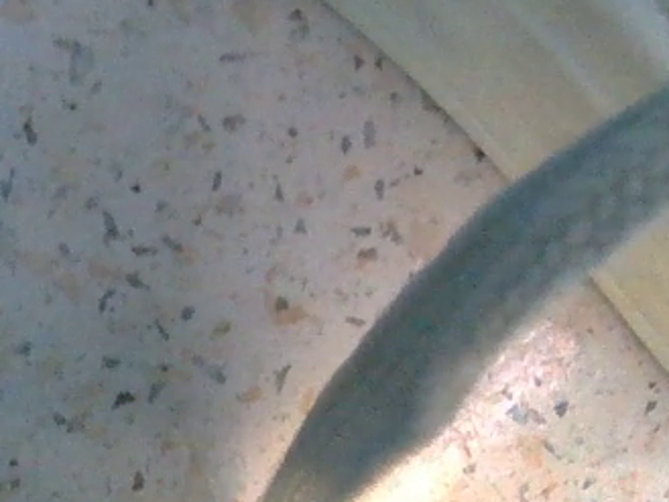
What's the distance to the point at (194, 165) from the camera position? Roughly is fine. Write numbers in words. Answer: Ten centimetres.
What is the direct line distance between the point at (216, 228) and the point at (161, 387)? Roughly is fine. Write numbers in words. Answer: Two centimetres.
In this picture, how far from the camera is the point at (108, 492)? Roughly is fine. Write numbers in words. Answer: Ten centimetres.
